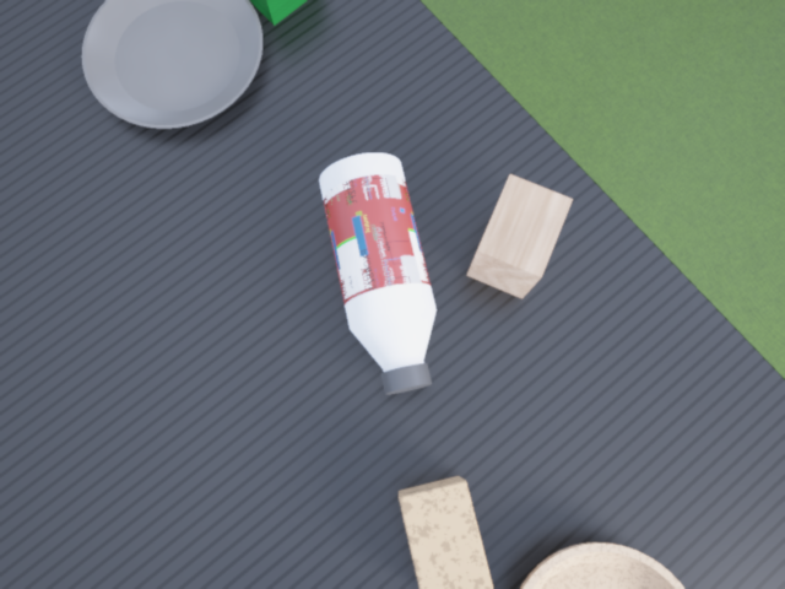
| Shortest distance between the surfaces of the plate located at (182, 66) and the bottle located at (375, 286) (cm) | 9.9 centimetres |
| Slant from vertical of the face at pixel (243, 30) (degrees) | 62 deg |
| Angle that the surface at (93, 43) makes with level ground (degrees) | 33 deg |
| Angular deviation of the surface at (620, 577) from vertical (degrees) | 89 deg |
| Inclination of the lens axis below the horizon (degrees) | 77 deg |
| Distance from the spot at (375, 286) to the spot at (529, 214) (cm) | 10.5 centimetres |
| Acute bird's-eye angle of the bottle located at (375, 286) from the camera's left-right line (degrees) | 78 deg |
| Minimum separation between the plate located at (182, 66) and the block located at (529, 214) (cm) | 20.4 centimetres |
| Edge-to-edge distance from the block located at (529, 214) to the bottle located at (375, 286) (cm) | 3.0 centimetres |
